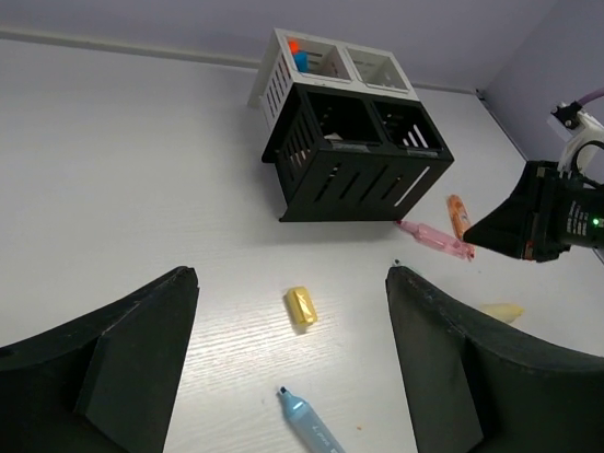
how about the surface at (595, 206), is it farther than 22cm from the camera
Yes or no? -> Yes.
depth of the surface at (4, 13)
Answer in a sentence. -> Judging by eye, the surface at (4, 13) is 55.8cm from the camera.
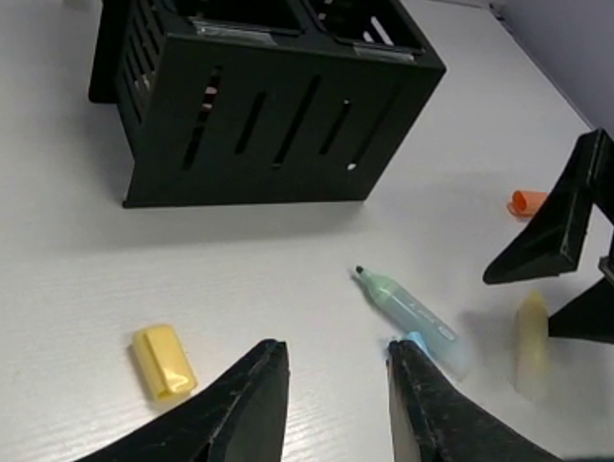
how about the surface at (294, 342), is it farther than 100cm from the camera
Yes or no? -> No.
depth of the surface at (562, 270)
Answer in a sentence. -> Judging by eye, the surface at (562, 270) is 39.2cm from the camera.
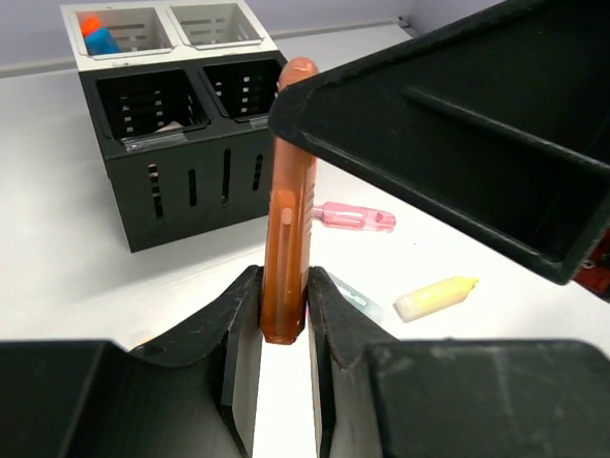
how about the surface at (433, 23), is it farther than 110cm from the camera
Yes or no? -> No.
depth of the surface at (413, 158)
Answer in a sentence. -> Judging by eye, the surface at (413, 158) is 9.6cm from the camera.
